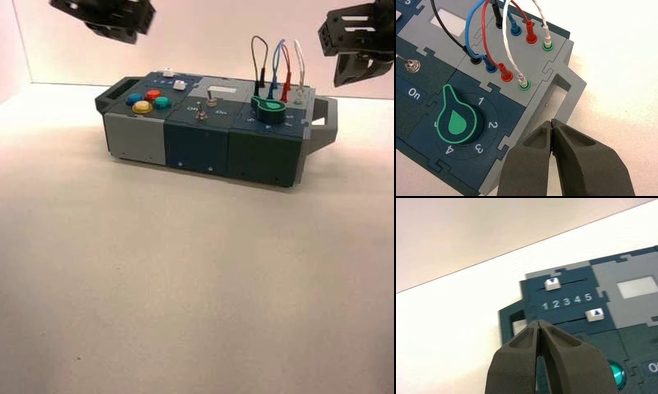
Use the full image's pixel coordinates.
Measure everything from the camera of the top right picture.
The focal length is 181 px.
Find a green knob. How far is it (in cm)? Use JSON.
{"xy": [456, 119], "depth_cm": 18.2}
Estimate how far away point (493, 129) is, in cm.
19.8
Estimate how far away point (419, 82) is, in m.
0.215
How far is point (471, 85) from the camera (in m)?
0.212
